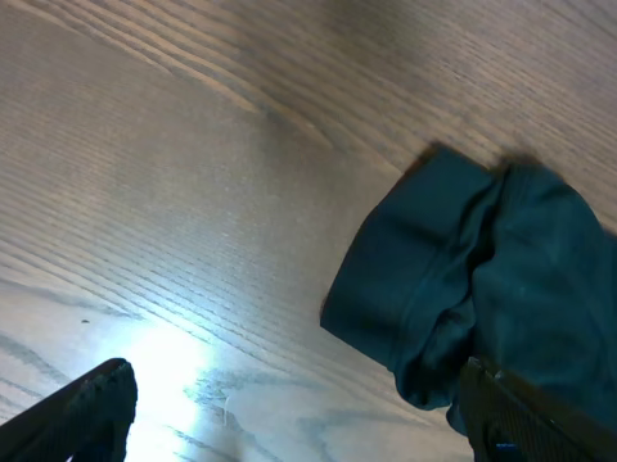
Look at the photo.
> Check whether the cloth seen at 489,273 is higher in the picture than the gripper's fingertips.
yes
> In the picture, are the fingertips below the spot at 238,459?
no
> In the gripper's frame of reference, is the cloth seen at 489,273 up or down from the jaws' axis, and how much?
down by 102 millimetres
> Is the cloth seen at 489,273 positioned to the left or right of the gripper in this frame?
right
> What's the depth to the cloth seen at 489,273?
328 millimetres
